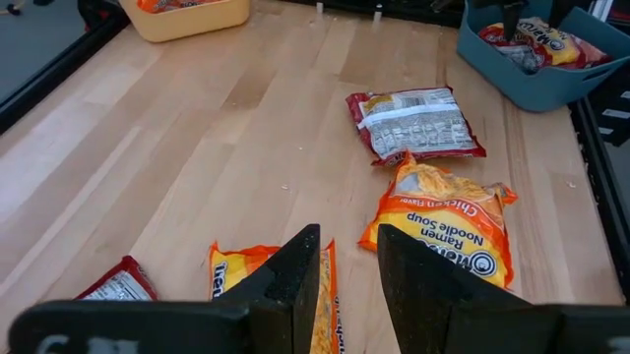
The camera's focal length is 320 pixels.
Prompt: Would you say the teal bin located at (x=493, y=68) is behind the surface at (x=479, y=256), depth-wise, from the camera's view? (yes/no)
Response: Yes

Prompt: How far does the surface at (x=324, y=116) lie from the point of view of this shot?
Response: ~16.8 inches

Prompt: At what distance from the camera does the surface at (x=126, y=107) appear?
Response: ~16.8 inches

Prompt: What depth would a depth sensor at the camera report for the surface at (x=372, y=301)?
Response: ~11.4 inches

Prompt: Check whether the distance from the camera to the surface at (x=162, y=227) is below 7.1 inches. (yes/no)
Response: No

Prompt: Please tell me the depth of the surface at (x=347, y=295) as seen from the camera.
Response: ~11.5 inches

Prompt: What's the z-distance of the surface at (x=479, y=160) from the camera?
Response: ~15.3 inches

